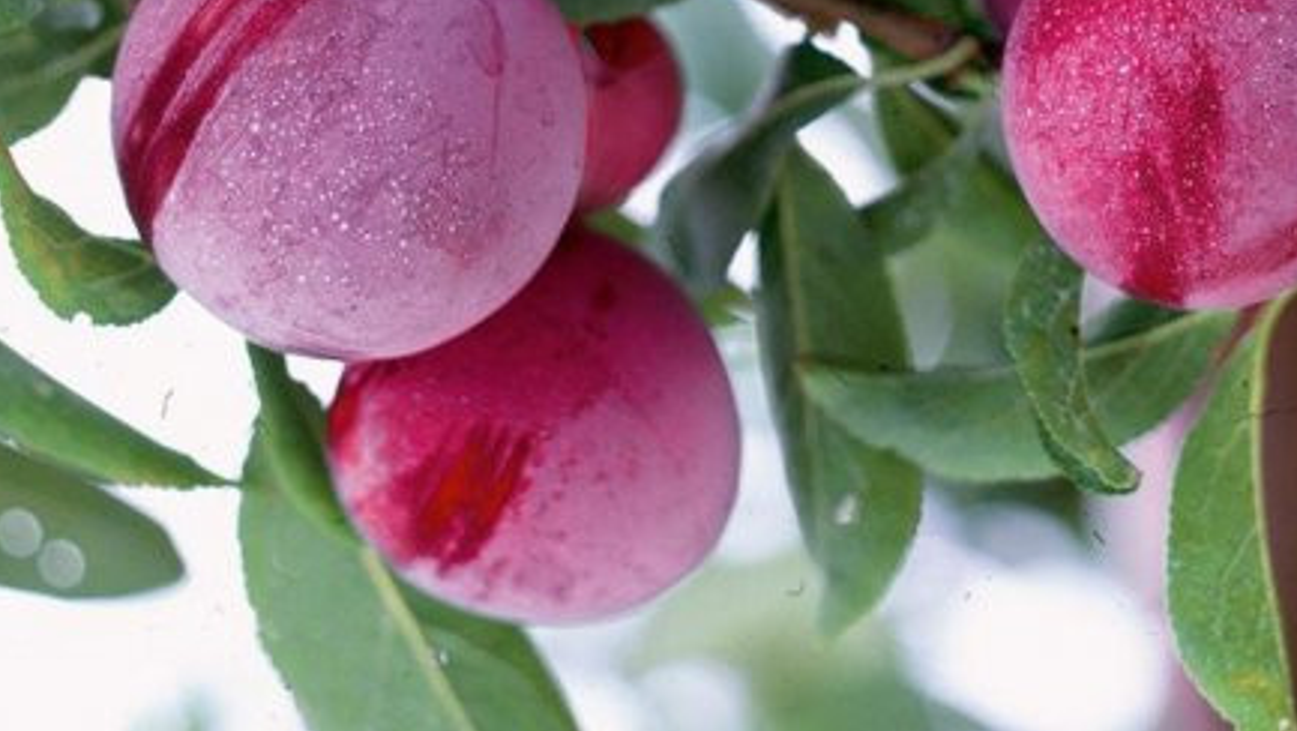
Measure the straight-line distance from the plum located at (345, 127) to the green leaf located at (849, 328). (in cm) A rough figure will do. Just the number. 10
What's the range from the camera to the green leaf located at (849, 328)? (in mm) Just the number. 481
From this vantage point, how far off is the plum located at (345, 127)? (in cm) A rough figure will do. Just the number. 41
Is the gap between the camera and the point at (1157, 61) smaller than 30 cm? No.
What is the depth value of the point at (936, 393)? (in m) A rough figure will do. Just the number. 0.45
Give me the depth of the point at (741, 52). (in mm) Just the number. 621
